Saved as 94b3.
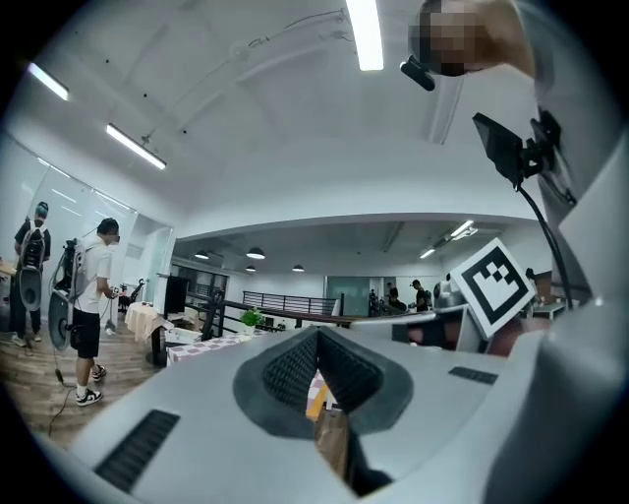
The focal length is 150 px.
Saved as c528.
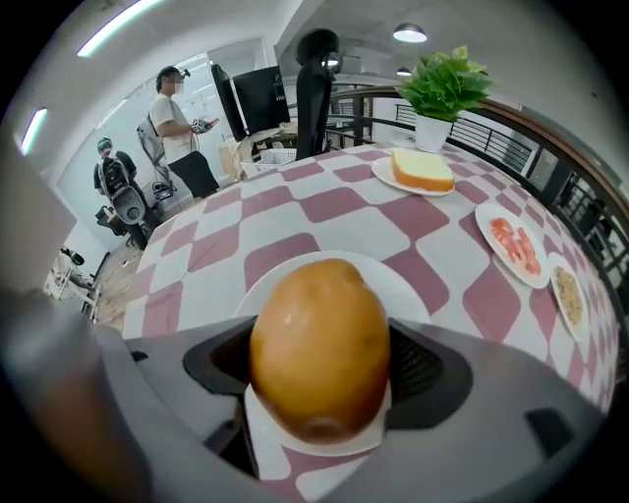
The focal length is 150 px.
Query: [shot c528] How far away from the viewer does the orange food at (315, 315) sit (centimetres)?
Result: approximately 6 centimetres
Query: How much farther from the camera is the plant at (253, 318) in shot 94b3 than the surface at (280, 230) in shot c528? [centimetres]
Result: 110 centimetres
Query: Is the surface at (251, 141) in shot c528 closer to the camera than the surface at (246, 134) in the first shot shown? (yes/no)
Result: yes
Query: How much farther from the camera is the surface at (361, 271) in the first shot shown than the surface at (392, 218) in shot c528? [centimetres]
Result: 628 centimetres
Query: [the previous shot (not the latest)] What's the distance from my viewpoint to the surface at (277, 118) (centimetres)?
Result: approximately 189 centimetres
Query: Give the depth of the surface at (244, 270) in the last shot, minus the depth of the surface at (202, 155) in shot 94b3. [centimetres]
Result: -223 centimetres
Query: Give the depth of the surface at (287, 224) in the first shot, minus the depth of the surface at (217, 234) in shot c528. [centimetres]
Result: 182 centimetres
